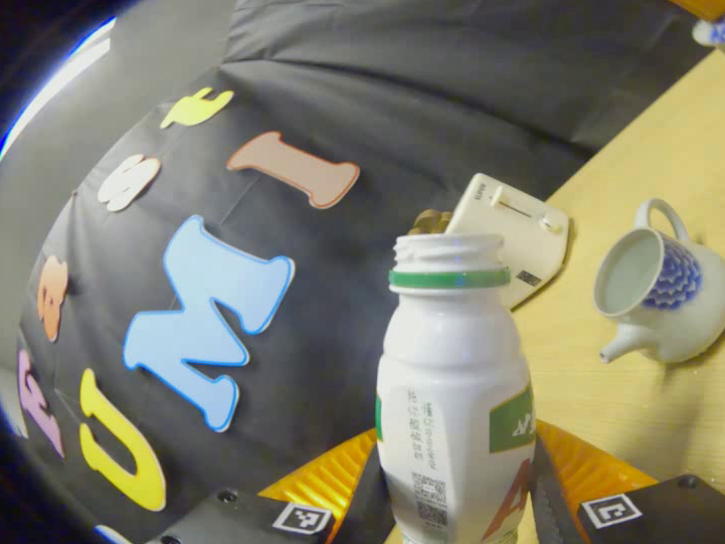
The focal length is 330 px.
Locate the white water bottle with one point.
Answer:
[455,400]

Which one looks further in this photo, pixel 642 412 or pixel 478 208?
pixel 478 208

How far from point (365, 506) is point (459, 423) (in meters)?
0.043

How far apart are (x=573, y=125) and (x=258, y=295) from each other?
775 millimetres

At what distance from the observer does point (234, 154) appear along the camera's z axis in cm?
73.9

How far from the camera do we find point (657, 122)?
8.75 inches

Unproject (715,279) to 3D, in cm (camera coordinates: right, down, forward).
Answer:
(16.8, 0.1, 8.4)

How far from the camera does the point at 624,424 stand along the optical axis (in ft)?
0.451

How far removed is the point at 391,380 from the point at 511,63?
0.775 meters

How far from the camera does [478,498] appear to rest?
0.075 meters

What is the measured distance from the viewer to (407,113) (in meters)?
0.703

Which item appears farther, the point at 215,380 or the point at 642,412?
the point at 215,380

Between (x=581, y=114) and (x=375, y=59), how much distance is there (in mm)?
523

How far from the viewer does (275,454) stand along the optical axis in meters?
0.464

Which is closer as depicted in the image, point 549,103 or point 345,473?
point 345,473

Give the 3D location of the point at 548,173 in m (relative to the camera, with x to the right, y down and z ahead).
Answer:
(0.417, -0.272, 0.624)

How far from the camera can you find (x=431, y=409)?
0.080 m

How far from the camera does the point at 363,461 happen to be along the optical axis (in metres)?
0.100

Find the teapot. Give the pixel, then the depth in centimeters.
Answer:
[667,288], 9.5 centimeters
